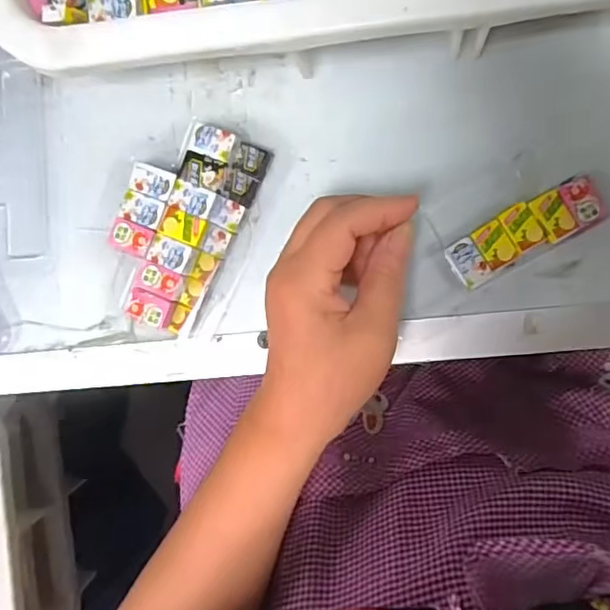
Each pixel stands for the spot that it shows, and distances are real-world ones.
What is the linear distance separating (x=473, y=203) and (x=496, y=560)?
0.181m

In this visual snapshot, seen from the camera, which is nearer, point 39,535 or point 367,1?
point 367,1

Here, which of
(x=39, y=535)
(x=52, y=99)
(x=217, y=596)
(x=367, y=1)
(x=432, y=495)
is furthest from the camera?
(x=39, y=535)

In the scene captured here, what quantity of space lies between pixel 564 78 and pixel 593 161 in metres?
0.048

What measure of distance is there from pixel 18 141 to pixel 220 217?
14.4cm

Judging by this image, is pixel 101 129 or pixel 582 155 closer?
pixel 582 155

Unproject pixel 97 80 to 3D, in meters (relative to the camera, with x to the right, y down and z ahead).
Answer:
(-0.127, -0.138, 0.353)

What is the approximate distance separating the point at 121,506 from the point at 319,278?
47.6 cm

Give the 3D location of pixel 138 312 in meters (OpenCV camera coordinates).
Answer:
(-0.094, 0.004, 0.330)

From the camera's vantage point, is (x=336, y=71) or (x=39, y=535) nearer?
(x=336, y=71)

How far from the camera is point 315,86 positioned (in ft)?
1.076

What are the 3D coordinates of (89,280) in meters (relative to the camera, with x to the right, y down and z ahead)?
(-0.131, -0.015, 0.355)

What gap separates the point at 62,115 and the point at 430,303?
0.828 ft

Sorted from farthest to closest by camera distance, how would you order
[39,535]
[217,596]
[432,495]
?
1. [39,535]
2. [432,495]
3. [217,596]

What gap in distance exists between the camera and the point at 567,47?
11.50 inches

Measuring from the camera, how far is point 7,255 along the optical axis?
36.5 centimetres

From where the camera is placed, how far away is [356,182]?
1.073ft

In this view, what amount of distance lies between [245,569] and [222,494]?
0.039 metres

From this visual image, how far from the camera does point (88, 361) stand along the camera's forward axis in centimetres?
35.9

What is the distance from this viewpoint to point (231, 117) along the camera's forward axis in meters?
0.337

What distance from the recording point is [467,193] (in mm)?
315

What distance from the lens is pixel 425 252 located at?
320mm

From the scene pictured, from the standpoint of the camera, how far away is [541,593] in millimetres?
250
